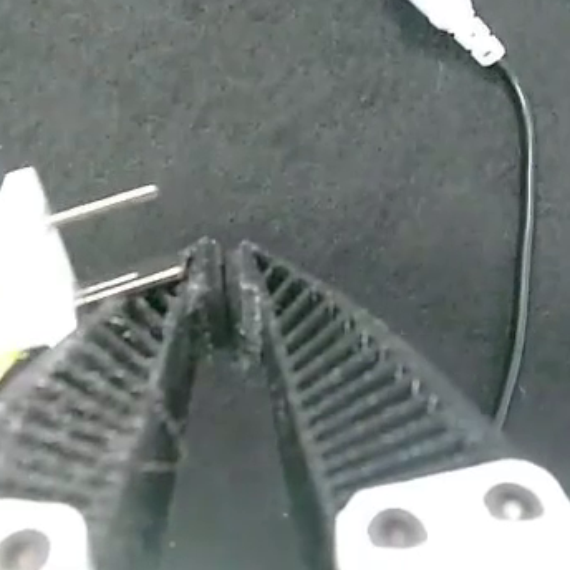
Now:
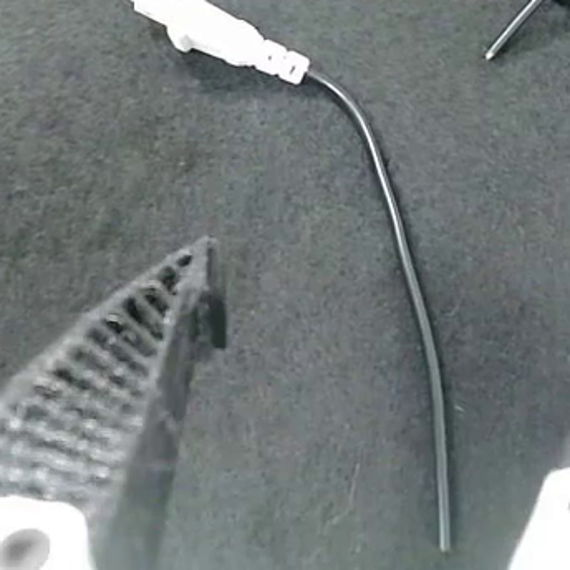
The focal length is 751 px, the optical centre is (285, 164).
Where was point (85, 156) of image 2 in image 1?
[280, 58]
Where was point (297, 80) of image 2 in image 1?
[486, 63]
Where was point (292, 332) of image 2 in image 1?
[409, 278]
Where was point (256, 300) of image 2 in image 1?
[388, 240]
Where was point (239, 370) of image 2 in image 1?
[356, 292]
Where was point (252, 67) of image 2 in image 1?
[451, 34]
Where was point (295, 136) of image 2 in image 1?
[465, 113]
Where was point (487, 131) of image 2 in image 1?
out of view
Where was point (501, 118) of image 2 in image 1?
out of view
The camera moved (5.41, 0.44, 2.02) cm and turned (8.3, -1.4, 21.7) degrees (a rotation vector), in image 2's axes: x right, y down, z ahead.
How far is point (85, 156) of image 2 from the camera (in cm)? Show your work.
In image 1: (280, 58)
Lens distortion: small
Without the rotation = (280, 58) rotated by (-8.3, 1.4, -21.7) degrees = (280, 171)
Shift in x = 280 - 85 = 195 px
Pixels from centre = 280 - 285 = -5 px
Depth = (focal length × move right - pixels from centre × move ahead) / shift = (751 × 5.41 - (-5) × 2.02) / 195 = (4062.91 - (-10.1)) / 195 = 4073.01 / 195 = 20.9 cm
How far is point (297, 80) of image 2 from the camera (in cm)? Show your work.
In image 1: (486, 63)
Lens distortion: small
Without the rotation = (486, 63) rotated by (-8.3, 1.4, -21.7) degrees = (471, 100)
Shift in x = 471 - 297 = 174 px
Pixels from centre = 471 - 285 = 186 px
Depth = (focal length × move right - pixels from centre × move ahead) / shift = (751 × 5.41 - 186 × 2.02) / 174 = (4062.91 - 375.72) / 174 = 3687.19 / 174 = 21.2 cm
